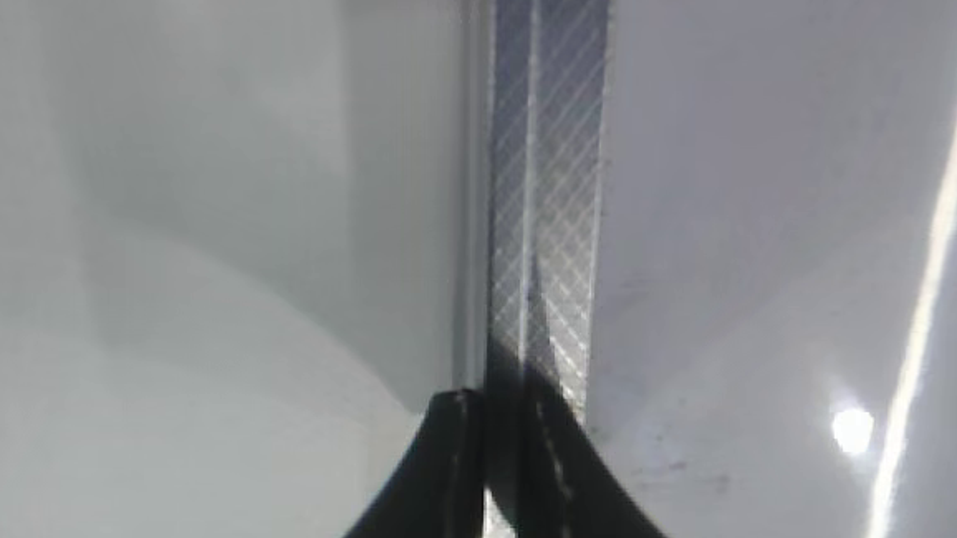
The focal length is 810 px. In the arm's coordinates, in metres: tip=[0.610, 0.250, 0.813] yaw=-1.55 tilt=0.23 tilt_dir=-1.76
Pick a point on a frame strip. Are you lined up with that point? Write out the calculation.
Frame strip: at (558, 118)
Spot straight below the gripper: (490, 446)
Gap right in the picture ≈ 0.009 m
Gap up in the picture ≈ 0.052 m
Picture right, in the arm's axes = (cos(yaw), sin(yaw)) = (cos(-1.55), sin(-1.55)) = (0.021, -1.000)
Picture up, in the arm's axes = (-sin(yaw), cos(yaw)) = (1.000, 0.021)
Move = gap right × picture right + gap up × picture up = 0.009 × (0.021, -1.000) + 0.052 × (1.000, 0.021) = (0.052, -0.008) m
New position = tip + move = (0.610, 0.250) + (0.052, -0.008) = (0.662, 0.242) m
Length of the move = √(0.052² + (-0.008)²) = 0.053 m
Lined up (within 0.02 m)? 0.053 ≥ 0.02, so no
